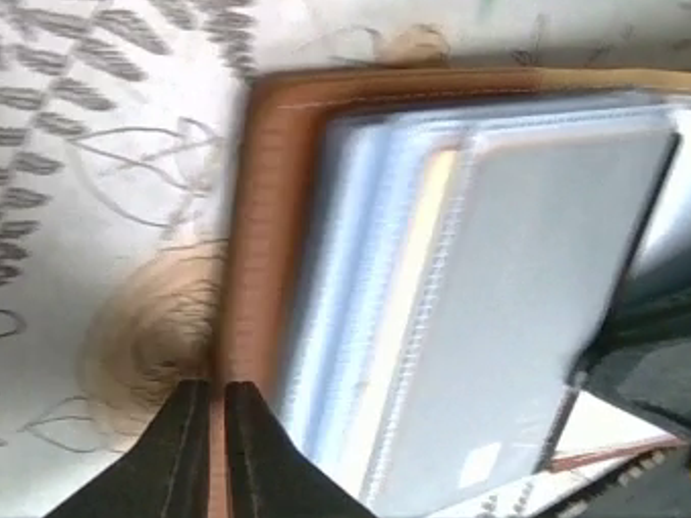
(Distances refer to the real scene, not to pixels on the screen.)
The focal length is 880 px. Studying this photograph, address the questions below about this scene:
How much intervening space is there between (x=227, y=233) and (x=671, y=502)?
29.6cm

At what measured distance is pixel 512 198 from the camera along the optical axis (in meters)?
0.157

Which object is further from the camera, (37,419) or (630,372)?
(630,372)

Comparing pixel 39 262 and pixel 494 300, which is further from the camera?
pixel 494 300

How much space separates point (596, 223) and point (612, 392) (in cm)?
4.3

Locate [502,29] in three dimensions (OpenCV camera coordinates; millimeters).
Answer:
(27, -40, 160)

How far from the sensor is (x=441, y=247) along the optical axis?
152 mm

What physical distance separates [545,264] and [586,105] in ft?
0.100

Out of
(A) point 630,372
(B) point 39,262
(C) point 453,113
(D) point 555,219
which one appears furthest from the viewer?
(A) point 630,372

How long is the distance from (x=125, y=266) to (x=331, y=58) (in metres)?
0.045

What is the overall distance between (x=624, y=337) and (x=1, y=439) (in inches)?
5.07

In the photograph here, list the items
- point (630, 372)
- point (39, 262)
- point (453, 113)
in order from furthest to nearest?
point (630, 372)
point (453, 113)
point (39, 262)

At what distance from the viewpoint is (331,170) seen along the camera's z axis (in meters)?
0.135

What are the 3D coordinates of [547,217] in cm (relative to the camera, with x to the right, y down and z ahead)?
(3.6, -0.7, 16.5)

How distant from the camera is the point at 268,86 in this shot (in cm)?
12.9

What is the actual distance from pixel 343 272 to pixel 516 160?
3.5 cm

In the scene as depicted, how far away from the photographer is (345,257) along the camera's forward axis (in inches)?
5.60

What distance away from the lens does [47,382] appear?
127 mm

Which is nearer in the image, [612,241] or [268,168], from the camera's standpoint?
[268,168]

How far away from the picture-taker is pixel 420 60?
5.89 inches

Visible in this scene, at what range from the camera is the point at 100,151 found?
11.5 centimetres

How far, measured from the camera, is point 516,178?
15.4 cm

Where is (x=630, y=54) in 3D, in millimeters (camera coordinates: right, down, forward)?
(59, -43, 192)
